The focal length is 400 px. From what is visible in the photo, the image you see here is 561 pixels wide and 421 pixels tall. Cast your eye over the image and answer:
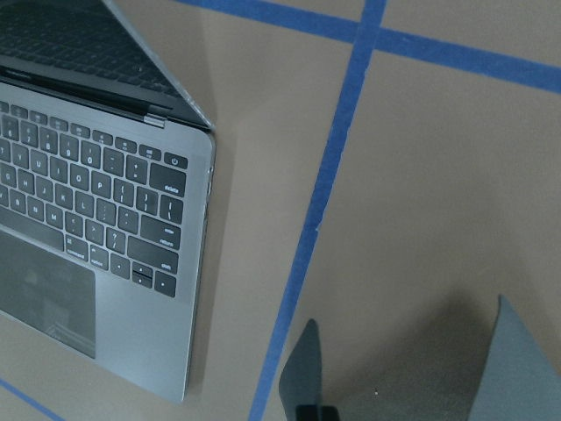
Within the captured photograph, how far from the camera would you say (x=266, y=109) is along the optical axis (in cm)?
22.4

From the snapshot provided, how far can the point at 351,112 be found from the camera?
0.680 feet

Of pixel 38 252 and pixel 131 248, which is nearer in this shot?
pixel 131 248

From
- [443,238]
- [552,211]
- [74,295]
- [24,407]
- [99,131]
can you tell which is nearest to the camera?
[552,211]

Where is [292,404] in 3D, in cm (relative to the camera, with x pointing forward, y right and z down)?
(18.4, 0.5, 8.9)

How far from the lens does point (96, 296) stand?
310 millimetres

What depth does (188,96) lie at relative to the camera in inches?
9.43

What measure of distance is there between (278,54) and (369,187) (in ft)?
0.278

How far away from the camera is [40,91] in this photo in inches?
10.83

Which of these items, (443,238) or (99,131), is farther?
(99,131)

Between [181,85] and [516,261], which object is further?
[181,85]

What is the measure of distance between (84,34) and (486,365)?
306 millimetres

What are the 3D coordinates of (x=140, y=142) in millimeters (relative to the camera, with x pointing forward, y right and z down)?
(253, -87, -42)

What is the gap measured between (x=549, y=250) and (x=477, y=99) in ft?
0.261

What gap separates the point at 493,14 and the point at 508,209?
0.088 m

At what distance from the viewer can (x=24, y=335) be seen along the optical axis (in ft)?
1.244

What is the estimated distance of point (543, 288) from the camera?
7.76 inches

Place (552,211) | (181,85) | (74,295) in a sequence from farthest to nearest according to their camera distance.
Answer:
(74,295) → (181,85) → (552,211)

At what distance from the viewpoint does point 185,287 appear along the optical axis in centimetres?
27.4

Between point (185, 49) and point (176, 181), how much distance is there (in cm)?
7.7

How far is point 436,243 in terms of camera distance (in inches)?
8.28

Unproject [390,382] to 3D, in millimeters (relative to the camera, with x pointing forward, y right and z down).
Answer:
(245, 67, 106)

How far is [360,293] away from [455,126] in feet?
0.343
